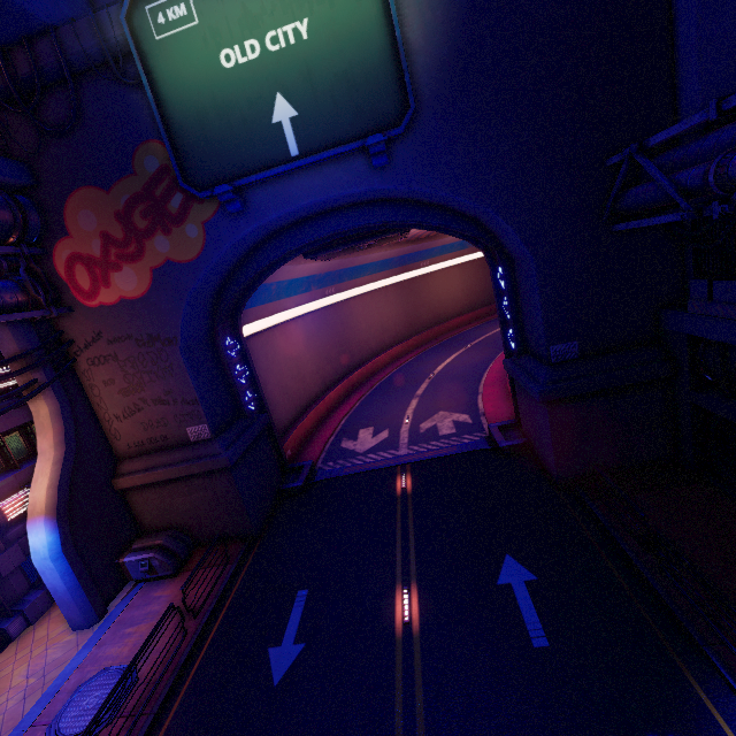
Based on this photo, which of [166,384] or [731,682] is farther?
[166,384]

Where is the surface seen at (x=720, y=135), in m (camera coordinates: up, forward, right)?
(5.41, 8.55, 8.19)

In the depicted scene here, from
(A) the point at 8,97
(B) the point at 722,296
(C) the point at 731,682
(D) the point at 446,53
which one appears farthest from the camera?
(A) the point at 8,97

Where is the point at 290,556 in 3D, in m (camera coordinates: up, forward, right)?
(-7.24, 14.16, -2.99)

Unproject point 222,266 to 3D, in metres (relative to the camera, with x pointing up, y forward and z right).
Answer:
(3.94, 14.25, -5.63)

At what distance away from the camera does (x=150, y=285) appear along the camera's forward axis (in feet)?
44.5

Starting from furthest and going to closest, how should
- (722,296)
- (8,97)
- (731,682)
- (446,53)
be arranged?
(8,97) → (446,53) → (722,296) → (731,682)

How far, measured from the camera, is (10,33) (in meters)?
11.1

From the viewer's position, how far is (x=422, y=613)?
34.2 ft

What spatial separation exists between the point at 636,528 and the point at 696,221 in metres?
9.06

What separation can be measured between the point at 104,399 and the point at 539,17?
19.8 meters

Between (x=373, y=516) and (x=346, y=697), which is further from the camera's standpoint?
(x=373, y=516)

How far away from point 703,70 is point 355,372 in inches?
1062

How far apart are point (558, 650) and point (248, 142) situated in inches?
636

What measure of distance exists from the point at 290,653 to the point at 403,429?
44.5ft

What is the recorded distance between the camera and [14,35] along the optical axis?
11133 millimetres

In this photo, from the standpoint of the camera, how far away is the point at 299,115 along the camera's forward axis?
438 inches

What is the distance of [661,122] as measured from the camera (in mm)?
10984

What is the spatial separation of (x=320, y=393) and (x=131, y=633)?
60.0ft

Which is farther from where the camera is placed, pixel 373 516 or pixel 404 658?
pixel 373 516

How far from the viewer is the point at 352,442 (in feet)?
74.1

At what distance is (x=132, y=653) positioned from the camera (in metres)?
11.5

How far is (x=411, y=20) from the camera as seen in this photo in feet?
35.5
